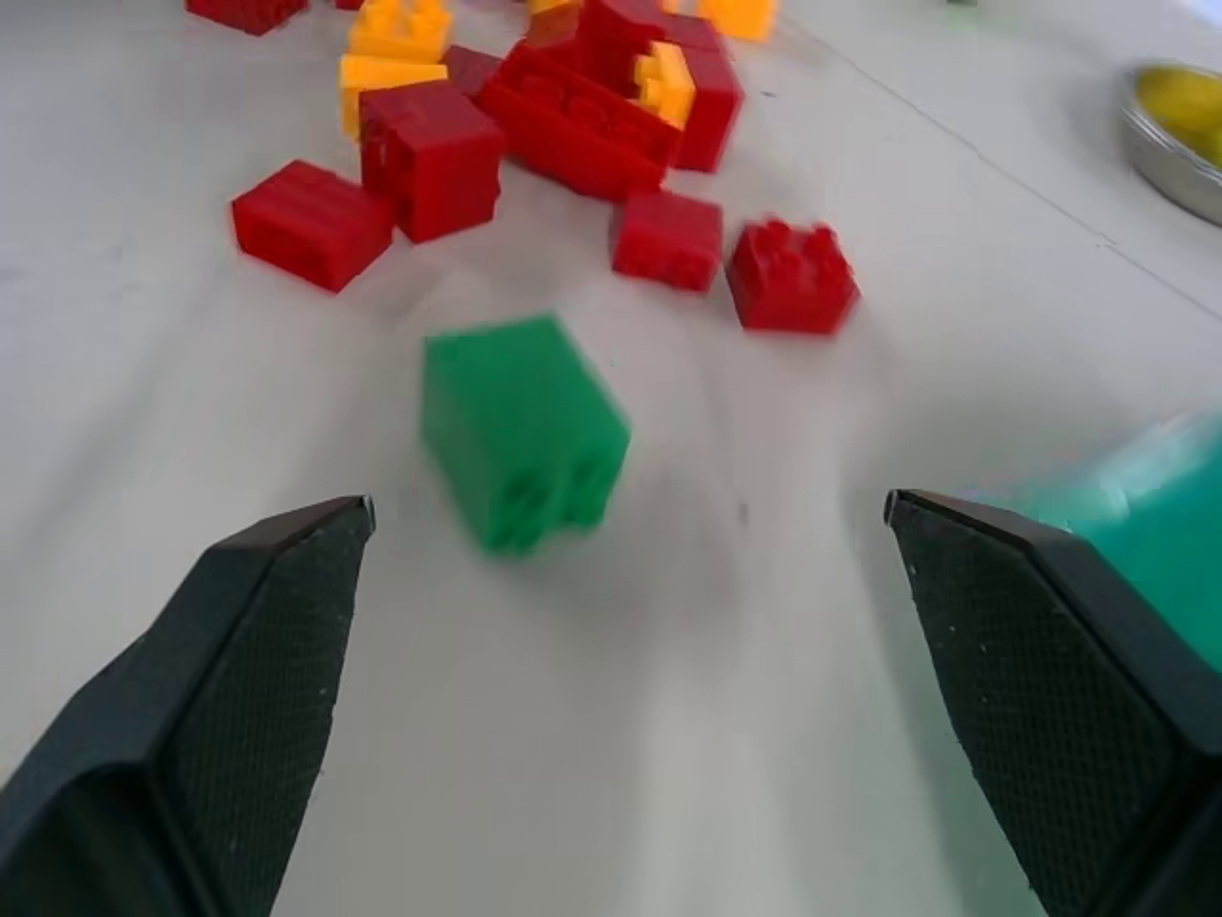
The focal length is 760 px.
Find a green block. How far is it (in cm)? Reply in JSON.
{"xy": [522, 432], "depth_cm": 14.4}
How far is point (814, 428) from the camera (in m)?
0.209
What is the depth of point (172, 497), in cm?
15.4
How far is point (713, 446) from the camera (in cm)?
19.7
